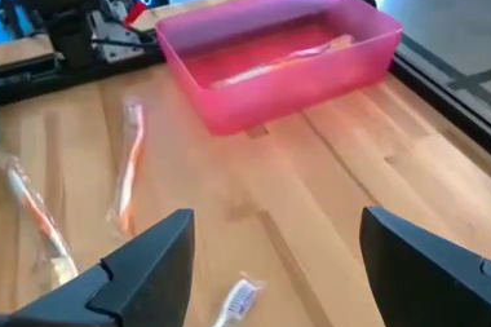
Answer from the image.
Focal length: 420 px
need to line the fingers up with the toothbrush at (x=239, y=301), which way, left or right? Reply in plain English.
I'd say left.

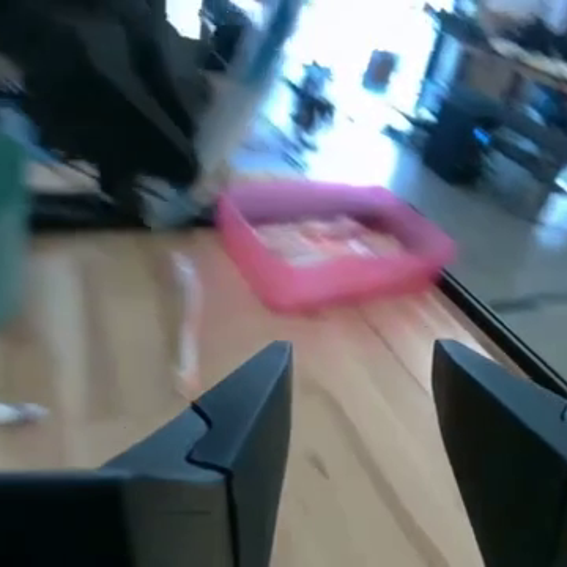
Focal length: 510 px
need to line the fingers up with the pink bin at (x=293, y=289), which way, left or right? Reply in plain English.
I'd say left.

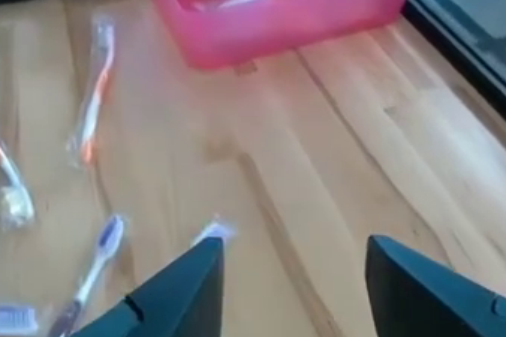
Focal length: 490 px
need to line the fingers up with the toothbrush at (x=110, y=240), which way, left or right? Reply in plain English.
I'd say left.

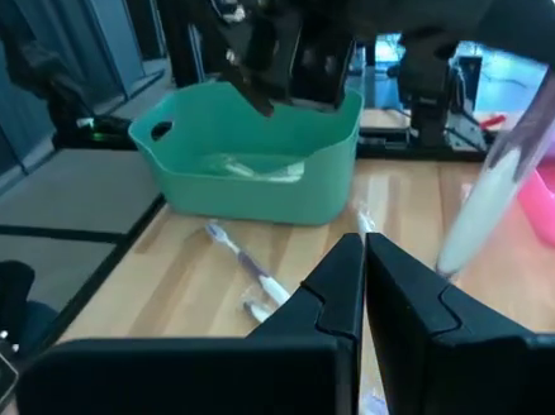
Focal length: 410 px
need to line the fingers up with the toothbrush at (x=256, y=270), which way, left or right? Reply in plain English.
I'd say left.

